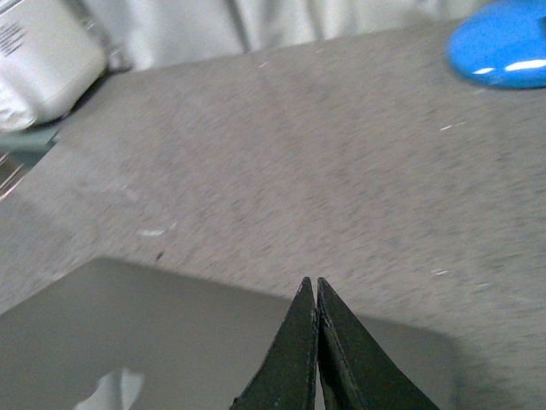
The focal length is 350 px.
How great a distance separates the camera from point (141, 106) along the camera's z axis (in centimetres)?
53.3

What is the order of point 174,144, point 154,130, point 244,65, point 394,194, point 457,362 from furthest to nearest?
1. point 244,65
2. point 154,130
3. point 174,144
4. point 394,194
5. point 457,362

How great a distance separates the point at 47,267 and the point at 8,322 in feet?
0.192

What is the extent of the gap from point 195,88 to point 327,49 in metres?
0.193

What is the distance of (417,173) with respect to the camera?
26.5 centimetres

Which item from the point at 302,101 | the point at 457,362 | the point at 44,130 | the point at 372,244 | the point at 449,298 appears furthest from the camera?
the point at 44,130

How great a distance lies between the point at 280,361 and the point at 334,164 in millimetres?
255

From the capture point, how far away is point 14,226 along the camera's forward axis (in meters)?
0.433

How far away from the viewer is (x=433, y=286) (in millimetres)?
203

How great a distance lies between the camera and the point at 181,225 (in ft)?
1.066

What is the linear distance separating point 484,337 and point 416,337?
33 mm

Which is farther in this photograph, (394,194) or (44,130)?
(44,130)

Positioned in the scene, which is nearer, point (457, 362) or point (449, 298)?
point (457, 362)

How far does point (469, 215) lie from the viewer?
0.225 metres

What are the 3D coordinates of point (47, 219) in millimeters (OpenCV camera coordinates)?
(-269, 17, 417)

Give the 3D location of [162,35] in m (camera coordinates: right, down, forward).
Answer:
(-0.174, -0.267, 0.551)

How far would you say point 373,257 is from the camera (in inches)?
9.11

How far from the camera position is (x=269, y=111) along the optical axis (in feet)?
1.333

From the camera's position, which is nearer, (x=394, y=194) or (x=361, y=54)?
(x=394, y=194)

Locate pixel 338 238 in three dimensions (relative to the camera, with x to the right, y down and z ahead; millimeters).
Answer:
(48, 25, 253)

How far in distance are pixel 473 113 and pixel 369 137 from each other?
84 mm

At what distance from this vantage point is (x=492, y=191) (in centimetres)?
22.9

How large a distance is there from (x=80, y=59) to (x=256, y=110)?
1.211 feet
